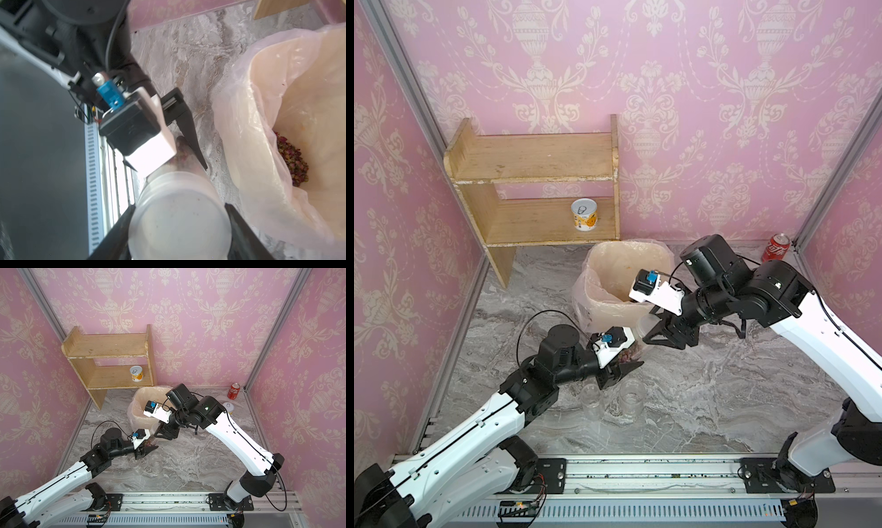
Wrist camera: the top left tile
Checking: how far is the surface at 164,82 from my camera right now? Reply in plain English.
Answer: Measured from the camera, the surface at 164,82 is 0.493 m away.
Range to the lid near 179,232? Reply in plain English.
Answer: The z-distance from the camera to the lid near 179,232 is 0.077 m.
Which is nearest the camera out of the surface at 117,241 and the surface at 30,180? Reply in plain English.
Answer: Measured from the camera, the closer of the surface at 117,241 and the surface at 30,180 is the surface at 117,241.
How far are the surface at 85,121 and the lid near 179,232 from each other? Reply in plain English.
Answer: The straight-line distance between the surface at 85,121 and the lid near 179,232 is 0.500 m.
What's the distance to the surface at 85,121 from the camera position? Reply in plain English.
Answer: From where the picture was taken, the surface at 85,121 is about 0.486 m away.
